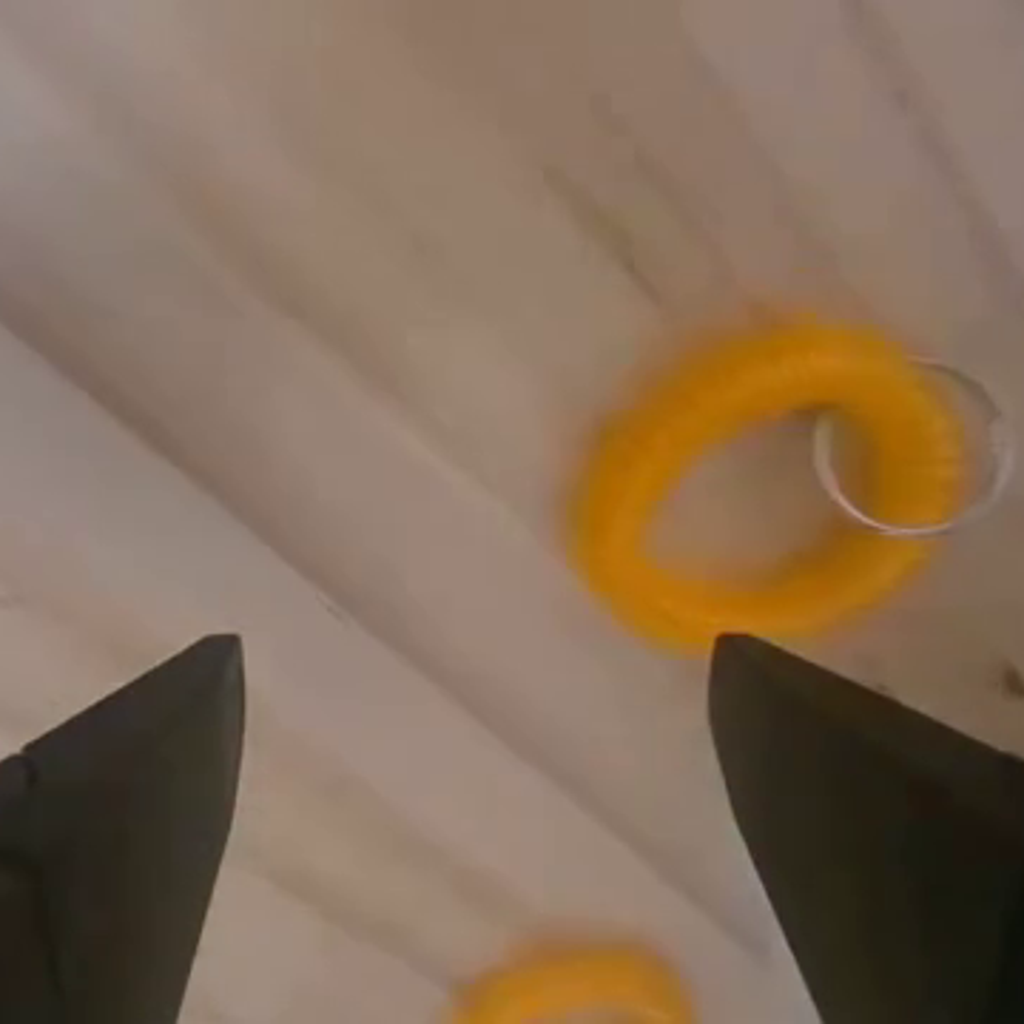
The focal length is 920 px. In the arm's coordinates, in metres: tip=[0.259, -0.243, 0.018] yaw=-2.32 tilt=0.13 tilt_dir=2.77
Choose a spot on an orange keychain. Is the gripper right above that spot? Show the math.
Orange keychain: at (769, 487)
Where the gripper would land: (461, 554)
Offset right in the image: about 0.045 m
Offset up in the image: about 0.009 m
Image right, in the arm's axes = (cos(yaw), sin(yaw)) = (cos(-2.32), sin(-2.32)) = (-0.681, -0.732)
Image up, in the arm's axes = (-sin(yaw), cos(yaw)) = (0.732, -0.681)
Move = offset right * image right + offset up * image up = 0.045 * (-0.681, -0.732) + 0.009 * (0.732, -0.681) = (-0.024, -0.039) m
New position = tip + move = (0.259, -0.243) + (-0.024, -0.039) = (0.235, -0.282) m
Distance to move = sqrt((-0.024)^2 + (-0.039)^2) = 0.046 m
Lined up (within 0.02 m)? 0.046 >= 0.02, so no
